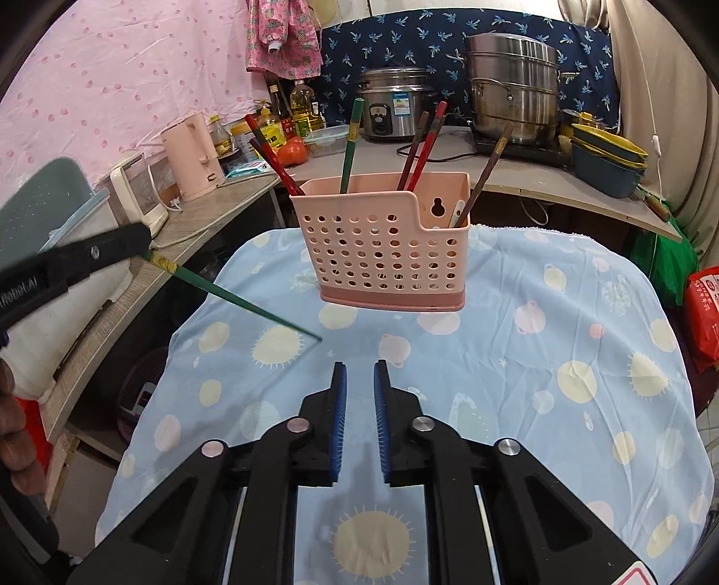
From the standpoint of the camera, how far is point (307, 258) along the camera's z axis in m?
0.429

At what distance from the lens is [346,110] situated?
102.5 centimetres

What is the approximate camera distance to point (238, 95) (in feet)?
2.627

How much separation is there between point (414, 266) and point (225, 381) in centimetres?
25.1

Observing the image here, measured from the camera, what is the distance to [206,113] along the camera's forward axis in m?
0.708

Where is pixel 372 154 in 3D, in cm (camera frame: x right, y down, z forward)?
(3.1, -42.1, 71.6)

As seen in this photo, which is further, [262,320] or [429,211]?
[262,320]

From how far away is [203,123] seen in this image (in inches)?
20.54

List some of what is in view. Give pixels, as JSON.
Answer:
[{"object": "green chopstick", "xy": [249, 306]}]

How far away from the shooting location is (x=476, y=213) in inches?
24.32

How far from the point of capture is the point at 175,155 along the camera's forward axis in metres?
0.564

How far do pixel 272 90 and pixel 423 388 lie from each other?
1.100 m

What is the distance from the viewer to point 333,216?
0.887 ft

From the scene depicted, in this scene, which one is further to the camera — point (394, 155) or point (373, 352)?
point (394, 155)

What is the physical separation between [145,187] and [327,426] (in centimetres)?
90.0

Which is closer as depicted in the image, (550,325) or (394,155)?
(550,325)

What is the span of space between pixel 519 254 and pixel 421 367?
8.26 inches

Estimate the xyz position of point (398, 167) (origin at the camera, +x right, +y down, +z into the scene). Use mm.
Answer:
(89, -321, 605)
